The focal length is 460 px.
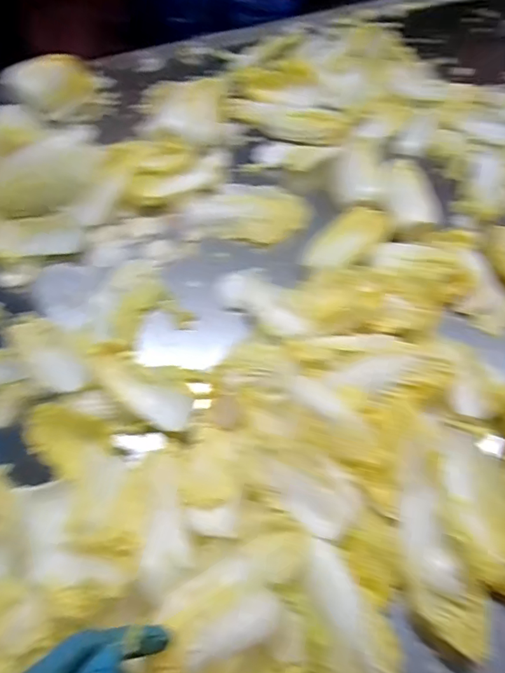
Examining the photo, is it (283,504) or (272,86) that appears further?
(272,86)

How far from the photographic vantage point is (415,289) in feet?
1.651

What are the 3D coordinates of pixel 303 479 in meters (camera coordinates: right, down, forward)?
(0.046, 0.129, 0.414)

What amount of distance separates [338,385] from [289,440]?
7.0 centimetres

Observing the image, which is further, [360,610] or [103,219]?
[103,219]

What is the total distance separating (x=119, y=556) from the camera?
358 mm

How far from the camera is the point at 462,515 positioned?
1.322ft

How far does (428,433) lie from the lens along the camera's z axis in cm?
44.2

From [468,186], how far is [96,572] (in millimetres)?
629

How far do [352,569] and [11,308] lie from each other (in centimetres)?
48.6

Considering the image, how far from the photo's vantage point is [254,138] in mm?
695

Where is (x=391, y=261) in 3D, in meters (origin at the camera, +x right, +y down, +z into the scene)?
(0.160, -0.086, 0.529)

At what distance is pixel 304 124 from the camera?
687mm

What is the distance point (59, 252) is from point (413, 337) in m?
0.435

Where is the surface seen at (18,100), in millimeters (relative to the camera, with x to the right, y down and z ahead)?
(-360, -364, 707)

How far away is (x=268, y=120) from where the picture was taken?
69.7 cm

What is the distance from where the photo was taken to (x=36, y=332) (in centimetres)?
52.3

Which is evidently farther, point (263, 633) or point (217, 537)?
point (217, 537)

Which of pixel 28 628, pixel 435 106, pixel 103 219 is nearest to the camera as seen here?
pixel 28 628

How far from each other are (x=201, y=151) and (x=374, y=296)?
1.128ft

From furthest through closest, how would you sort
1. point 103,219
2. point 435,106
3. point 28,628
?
point 435,106 → point 103,219 → point 28,628

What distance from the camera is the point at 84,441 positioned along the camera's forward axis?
44.7cm

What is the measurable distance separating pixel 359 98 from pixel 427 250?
0.296 meters
